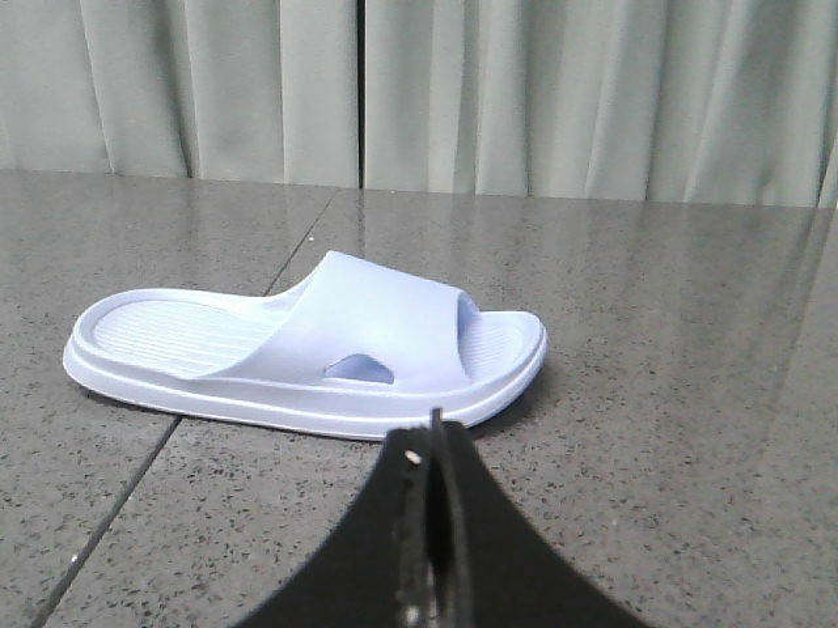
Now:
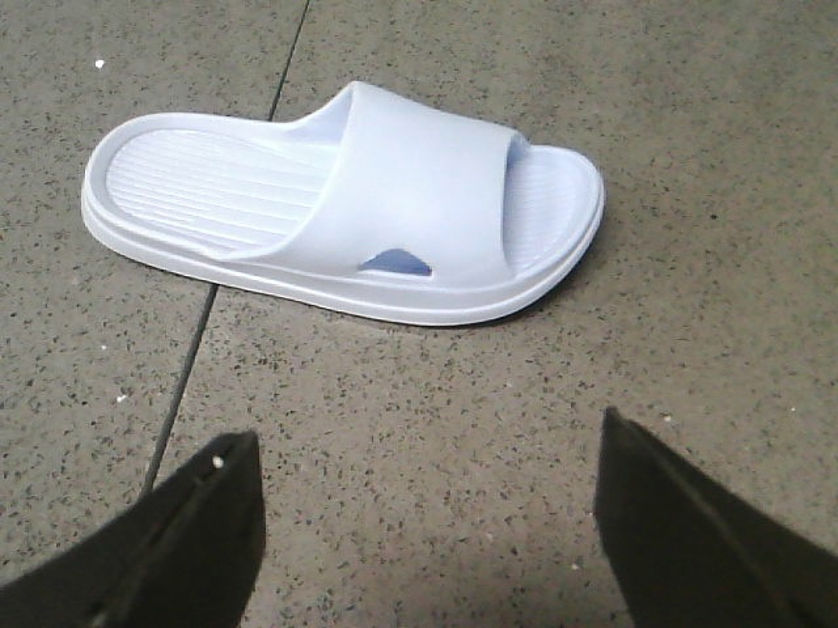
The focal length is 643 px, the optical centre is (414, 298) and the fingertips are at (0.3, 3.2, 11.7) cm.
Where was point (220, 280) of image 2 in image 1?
[185, 408]
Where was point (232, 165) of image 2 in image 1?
[212, 323]
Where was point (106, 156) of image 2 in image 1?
[98, 313]
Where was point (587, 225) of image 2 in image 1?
[534, 350]
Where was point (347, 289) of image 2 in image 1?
[311, 400]
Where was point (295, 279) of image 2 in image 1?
[259, 394]
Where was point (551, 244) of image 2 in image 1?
[504, 365]
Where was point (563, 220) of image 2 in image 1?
[513, 351]
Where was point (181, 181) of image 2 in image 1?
[162, 334]
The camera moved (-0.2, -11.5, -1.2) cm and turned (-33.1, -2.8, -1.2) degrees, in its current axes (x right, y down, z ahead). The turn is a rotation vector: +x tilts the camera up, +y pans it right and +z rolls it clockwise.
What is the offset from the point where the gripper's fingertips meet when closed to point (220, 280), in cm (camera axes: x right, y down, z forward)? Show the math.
In image 1: (185, 408)
Lens distortion: small
Corrected for the turn = (185, 408) rotated by (33.1, 2.8, 1.2) degrees = (207, 16)
Shift in y = 16 - 280 = -264 px
Pixels from centre = 16 - 298 = -282 px
Depth = (focal length * move down - pixels from centre * move ahead) / shift = (643 * (-11.5) - (-282) * (-1.2)) / (-264) = (-7394.5 - 338.4) / (-264) = -7732.9 / (-264) = 29.3 cm
Right of the camera = (x - centre x) * depth / focal length = (220 - 414) * 29.3 / 643 = -8.8 cm
Down from the camera = (y - centre y) * depth / focal length = (280 - 298) * 29.3 / 643 = -0.8 cm
Offset = (right, down, depth) - fingertips = (-8.8, -0.8, 29.3) - (0.3, 3.2, 11.7) = (-9.1, -4.0, 17.6) cm
Is that point where the fingertips would close? no
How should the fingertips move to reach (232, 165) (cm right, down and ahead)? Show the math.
In image 1: (212, 323)
Lens distortion: small
Corrected for the turn = (212, 323) rotated by (33.1, 2.8, 1.2) degrees = (221, -89)
Shift in y = -89 - 165 = -254 px
Pixels from centre = -89 - 298 = -387 px
Depth = (focal length * move down - pixels from centre * move ahead) / shift = (643 * (-11.5) - (-387) * (-1.2)) / (-254) = (-7394.5 - 464.4) / (-254) = -7858.9 / (-254) = 30.9 cm
Right of the camera = (x - centre x) * depth / focal length = (232 - 414) * 30.9 / 643 = -8.7 cm
Down from the camera = (y - centre y) * depth / focal length = (165 - 298) * 30.9 / 643 = -6.4 cm
Offset = (right, down, depth) - fingertips = (-8.7, -6.4, 30.9) - (0.3, 3.2, 11.7) = (-9.0, -9.6, 19.2) cm
Is that point where the fingertips would close? no
